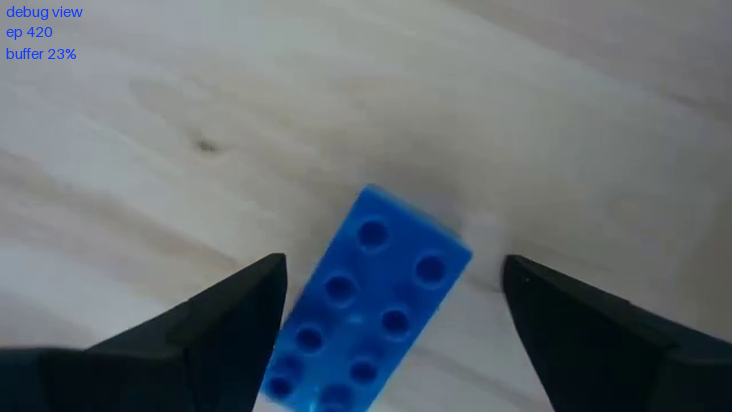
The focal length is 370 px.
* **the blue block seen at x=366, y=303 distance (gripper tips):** 0.020 meters
